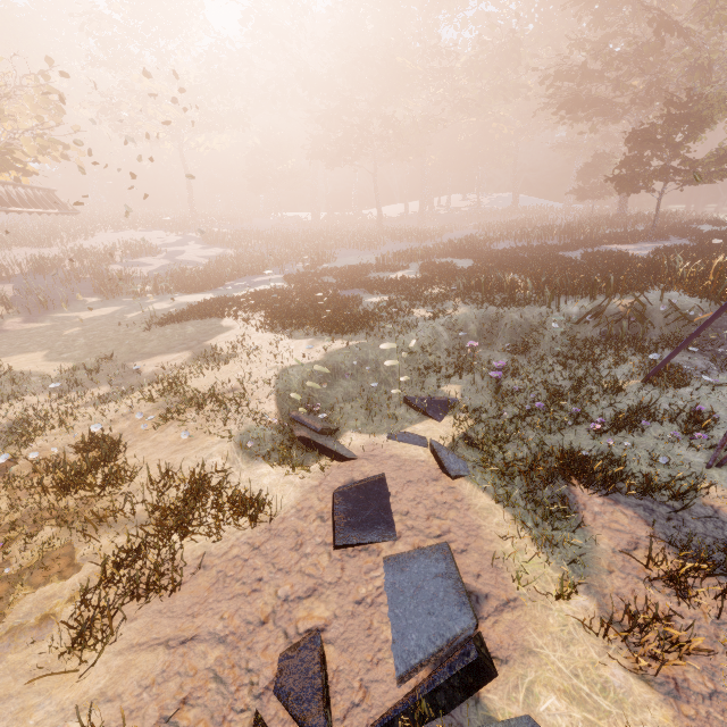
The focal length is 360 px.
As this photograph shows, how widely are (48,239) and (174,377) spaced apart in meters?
38.1

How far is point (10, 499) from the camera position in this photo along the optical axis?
24.8 ft

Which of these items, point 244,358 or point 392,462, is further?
point 244,358

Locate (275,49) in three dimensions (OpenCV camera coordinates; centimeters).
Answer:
(-1064, -3796, 4394)

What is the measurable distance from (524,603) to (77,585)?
6.61m

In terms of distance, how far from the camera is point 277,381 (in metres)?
10.5

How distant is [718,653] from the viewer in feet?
13.9

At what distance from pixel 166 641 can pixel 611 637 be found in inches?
223

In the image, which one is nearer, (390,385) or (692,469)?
(692,469)

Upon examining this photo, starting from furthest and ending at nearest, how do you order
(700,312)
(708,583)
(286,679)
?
(700,312) > (708,583) > (286,679)

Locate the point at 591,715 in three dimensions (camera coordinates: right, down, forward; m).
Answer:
(2.41, 3.73, 3.85)

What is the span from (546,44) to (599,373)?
57.7m

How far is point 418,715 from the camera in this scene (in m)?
3.81

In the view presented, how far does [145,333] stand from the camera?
17.0 metres

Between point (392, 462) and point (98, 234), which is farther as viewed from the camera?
point (98, 234)

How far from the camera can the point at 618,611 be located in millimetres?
4758

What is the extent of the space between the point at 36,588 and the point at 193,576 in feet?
7.54

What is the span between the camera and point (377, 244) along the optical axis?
4362cm

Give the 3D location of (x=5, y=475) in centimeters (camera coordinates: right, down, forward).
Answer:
(-847, 264, 859)

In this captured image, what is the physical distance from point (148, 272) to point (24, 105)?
42.5 feet

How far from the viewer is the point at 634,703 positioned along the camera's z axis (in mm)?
3900

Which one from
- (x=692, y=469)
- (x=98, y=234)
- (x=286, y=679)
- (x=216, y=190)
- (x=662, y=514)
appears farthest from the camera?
(x=216, y=190)

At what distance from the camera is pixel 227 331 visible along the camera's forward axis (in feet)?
52.7
